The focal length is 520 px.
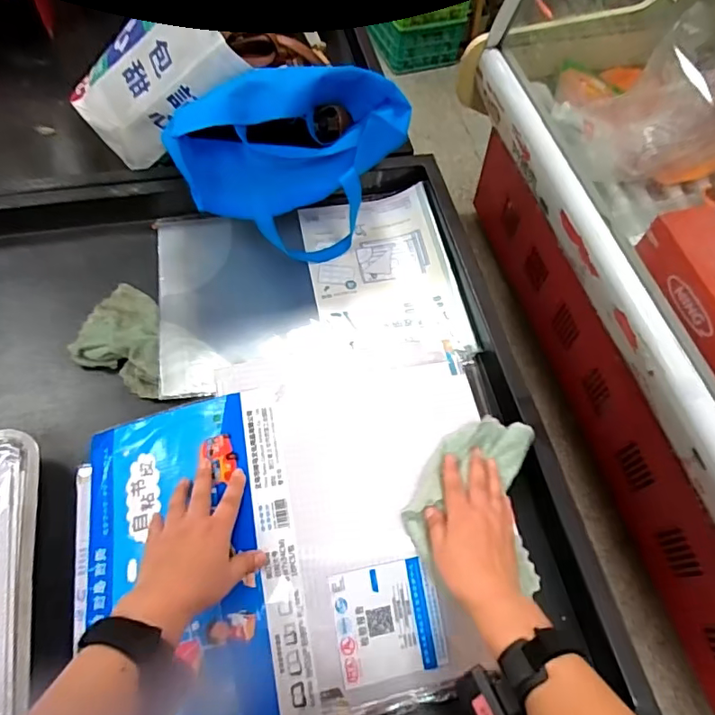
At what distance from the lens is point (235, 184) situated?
650mm

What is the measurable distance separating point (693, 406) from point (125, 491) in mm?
877

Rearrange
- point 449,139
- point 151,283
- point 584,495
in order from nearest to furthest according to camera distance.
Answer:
point 151,283 < point 584,495 < point 449,139

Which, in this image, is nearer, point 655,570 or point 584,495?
point 655,570

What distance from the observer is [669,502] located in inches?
44.75

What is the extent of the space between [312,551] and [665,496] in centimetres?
94.7

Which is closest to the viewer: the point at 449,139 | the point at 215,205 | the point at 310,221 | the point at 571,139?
the point at 215,205

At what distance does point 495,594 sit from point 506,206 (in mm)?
1243

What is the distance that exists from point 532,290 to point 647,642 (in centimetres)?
89.0

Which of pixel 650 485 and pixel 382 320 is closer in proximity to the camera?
pixel 382 320

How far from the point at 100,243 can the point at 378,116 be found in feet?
1.428

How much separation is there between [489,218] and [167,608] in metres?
1.433

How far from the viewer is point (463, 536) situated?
1.658 ft

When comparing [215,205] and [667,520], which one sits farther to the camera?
[667,520]

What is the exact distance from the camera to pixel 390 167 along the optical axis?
0.828 metres

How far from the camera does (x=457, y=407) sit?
623mm

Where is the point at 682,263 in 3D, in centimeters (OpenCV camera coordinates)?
(59.4, -17.2, 95.4)

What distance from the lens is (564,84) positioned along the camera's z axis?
4.074ft

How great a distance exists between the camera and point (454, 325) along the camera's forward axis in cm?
73.6

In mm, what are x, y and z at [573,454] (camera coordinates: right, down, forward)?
(580, 260, 1400)

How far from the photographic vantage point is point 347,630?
0.528 metres

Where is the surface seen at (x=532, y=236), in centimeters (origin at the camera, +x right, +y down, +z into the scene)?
(47.0, -32.5, 139.7)

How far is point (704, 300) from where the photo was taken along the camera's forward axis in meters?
0.924
